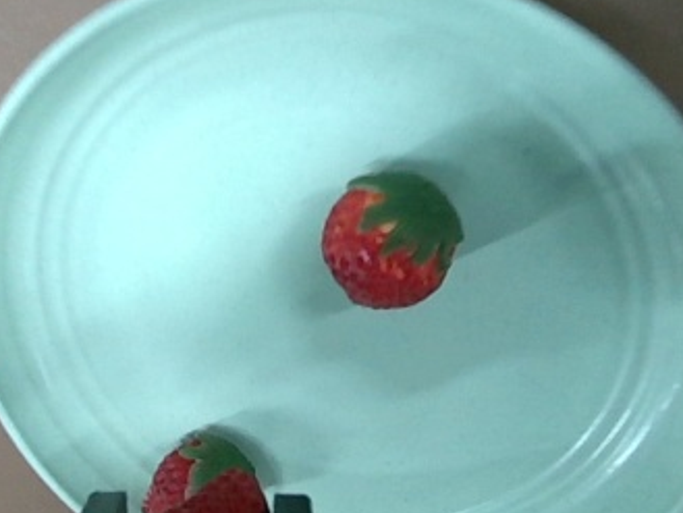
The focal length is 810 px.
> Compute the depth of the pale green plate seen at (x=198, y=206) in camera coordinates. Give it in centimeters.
about 21.4 cm
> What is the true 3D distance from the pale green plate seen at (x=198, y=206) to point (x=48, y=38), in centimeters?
about 5.9 cm
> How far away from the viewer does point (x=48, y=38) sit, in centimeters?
about 20.1 cm
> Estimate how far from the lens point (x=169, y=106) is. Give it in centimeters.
about 20.0 cm
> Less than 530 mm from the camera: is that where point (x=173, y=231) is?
yes
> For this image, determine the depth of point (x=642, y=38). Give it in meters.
about 0.185 m
